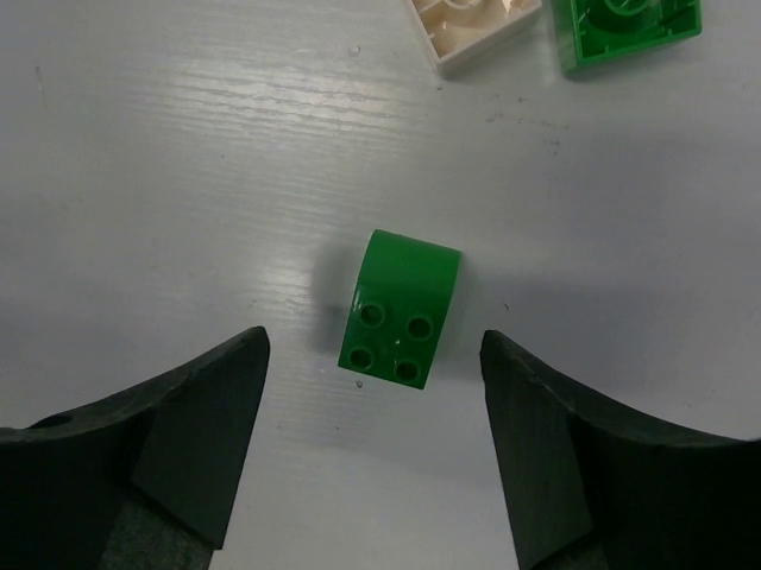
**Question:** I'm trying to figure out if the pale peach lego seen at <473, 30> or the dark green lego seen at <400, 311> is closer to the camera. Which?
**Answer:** pale peach lego

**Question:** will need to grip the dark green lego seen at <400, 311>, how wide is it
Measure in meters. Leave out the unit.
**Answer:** 0.030

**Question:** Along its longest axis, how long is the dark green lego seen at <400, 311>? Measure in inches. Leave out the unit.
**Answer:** 1.9

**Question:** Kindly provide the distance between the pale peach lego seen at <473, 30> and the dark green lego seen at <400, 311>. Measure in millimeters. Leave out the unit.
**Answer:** 86

